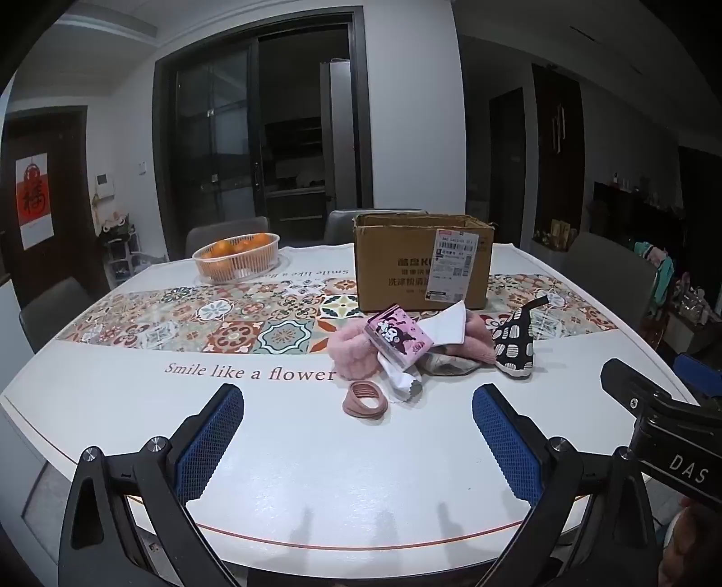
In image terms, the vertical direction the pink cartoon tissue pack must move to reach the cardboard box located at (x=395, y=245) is up.
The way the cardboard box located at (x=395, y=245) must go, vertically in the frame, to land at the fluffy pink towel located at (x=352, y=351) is down.
